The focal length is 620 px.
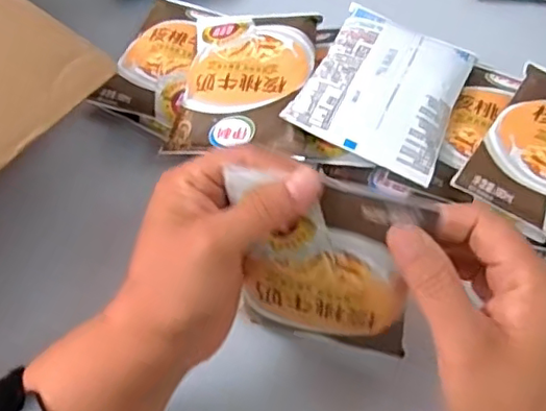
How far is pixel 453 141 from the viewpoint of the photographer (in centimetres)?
41.8

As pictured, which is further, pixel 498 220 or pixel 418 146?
pixel 418 146

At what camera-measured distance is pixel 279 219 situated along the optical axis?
0.940 ft

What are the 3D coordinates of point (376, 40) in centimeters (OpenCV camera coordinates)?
(7.3, -11.6, 43.7)

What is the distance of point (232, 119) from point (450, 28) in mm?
295

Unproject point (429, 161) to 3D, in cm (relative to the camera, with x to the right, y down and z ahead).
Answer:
(9.7, -2.8, 39.6)

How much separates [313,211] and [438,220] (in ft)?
0.18

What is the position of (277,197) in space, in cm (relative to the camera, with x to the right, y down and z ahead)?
(0.2, -0.4, 28.4)

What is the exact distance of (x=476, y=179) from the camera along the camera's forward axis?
0.39 metres

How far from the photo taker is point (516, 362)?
10.33 inches

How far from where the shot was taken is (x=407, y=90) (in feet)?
1.36

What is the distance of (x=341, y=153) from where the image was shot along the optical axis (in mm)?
418

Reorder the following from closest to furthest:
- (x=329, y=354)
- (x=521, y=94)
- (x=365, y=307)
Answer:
1. (x=365, y=307)
2. (x=329, y=354)
3. (x=521, y=94)

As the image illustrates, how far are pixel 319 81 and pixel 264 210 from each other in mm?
160

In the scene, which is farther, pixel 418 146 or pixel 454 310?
pixel 418 146

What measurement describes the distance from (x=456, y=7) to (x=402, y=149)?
0.30 metres

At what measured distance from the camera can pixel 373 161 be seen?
0.40 meters

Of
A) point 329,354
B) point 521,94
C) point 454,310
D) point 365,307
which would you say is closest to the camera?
point 454,310

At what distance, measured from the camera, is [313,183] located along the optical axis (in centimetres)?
28.6

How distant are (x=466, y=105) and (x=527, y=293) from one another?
0.640ft

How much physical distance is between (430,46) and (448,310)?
0.23m

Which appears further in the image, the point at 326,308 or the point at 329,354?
the point at 329,354

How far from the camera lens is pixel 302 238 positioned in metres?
0.31
